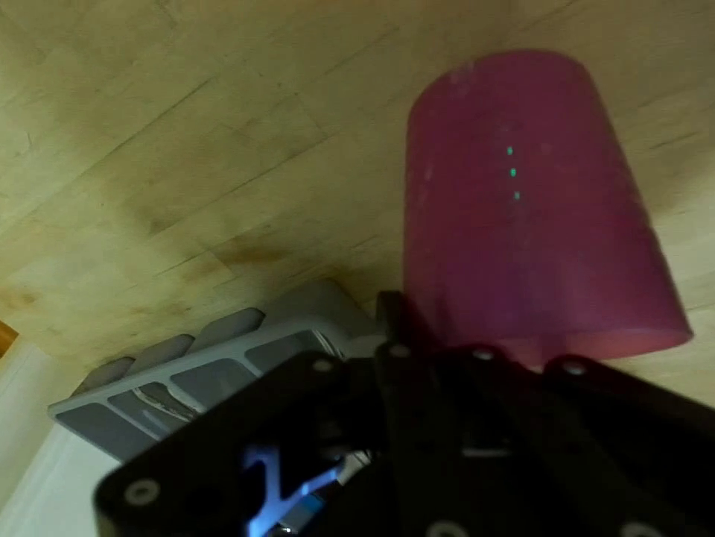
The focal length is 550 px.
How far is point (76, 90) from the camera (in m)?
0.240
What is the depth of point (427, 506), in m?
0.073
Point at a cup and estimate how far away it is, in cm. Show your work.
Location: (535, 209)
Opposite edges: (404, 269), (634, 180)
Apparent size = √((634 − 404)² + (269 − 180)²) = 247 px
Physical size ≈ 6.7 cm
Distance = focal length × physical size / apparent size = 550 × 6.7 / 247 = 14.9 cm
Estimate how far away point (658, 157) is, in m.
0.204
